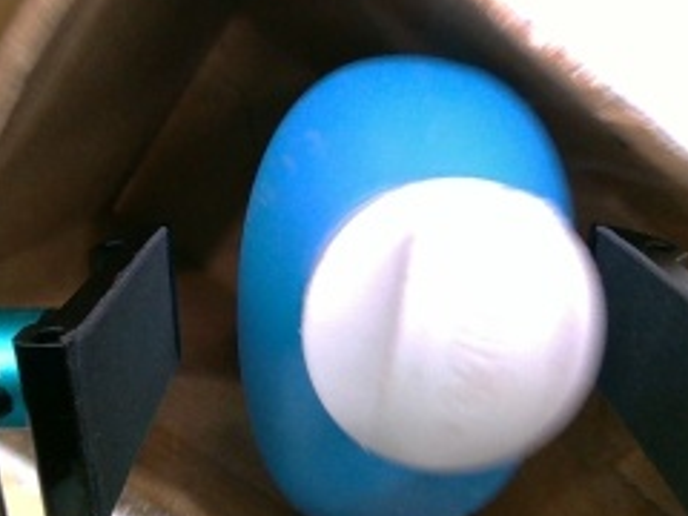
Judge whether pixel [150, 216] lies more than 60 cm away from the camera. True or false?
false
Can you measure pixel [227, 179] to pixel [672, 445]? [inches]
7.8 in
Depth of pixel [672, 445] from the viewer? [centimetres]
8.5 cm
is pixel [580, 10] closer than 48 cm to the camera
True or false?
true
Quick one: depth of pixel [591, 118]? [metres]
0.103 m
